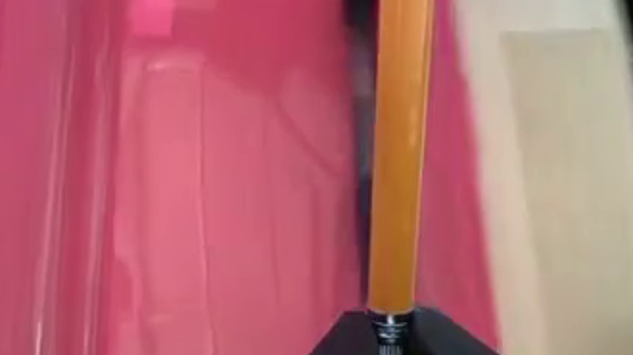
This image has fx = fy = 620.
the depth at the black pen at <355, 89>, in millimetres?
229 millimetres or so.
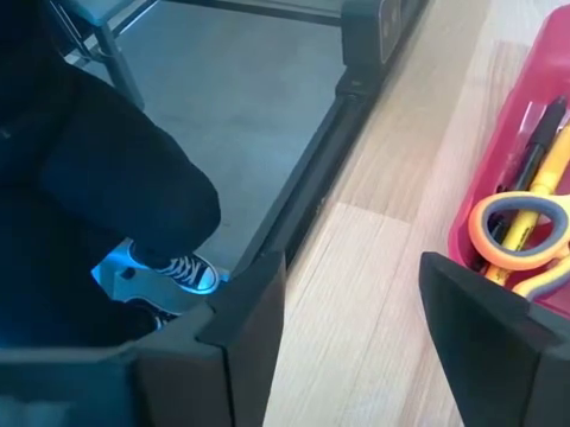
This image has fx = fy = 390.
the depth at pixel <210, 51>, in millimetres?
1872 millimetres or so.
